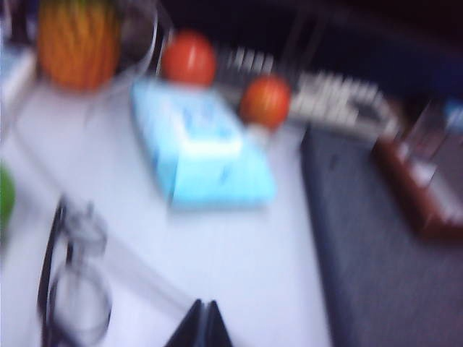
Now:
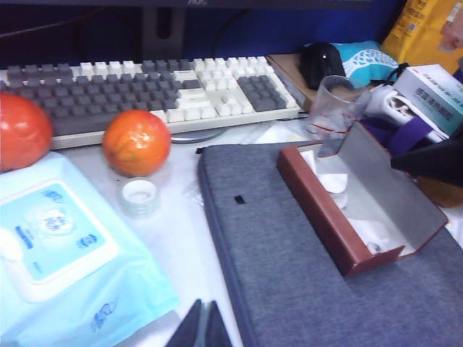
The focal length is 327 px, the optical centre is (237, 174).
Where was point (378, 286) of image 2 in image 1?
[442, 254]
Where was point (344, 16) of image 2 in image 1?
[454, 85]
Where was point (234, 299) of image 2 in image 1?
[314, 216]
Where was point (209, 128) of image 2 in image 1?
[316, 122]
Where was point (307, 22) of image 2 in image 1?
[419, 79]
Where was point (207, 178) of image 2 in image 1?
[309, 144]
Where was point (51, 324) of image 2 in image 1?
[196, 158]
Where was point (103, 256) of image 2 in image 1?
[233, 144]
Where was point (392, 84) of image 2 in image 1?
out of view
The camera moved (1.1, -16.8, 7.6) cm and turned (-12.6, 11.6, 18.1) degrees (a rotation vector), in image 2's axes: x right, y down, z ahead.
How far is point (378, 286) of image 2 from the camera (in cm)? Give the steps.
Match in image 1: (442, 254)
Lens distortion: small
Corrected for the turn = (442, 254) rotated by (12.6, -11.6, -18.1) degrees = (361, 127)
Parallax in y = 127 - 286 = -159 px
Pixels from centre = 127 - 174 = -47 px
Depth = (focal length * move down - pixels from centre * move ahead) / parallax = (327 * (-16.8) - (-47) * 7.6) / (-159) = (-5493.6 - (-357.2)) / (-159) = -5136.4 / (-159) = 32.3 cm
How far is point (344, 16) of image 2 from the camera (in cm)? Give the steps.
Match in image 1: (454, 85)
Lens distortion: small
Corrected for the turn = (454, 85) rotated by (12.6, -11.6, -18.1) degrees = (339, -40)
Parallax in y = -40 - 16 = -56 px
Pixels from centre = -40 - 174 = -214 px
Depth = (focal length * move down - pixels from centre * move ahead) / parallax = (327 * (-16.8) - (-214) * 7.6) / (-56) = (-5493.6 - (-1626.4)) / (-56) = -3867.2 / (-56) = 69.1 cm
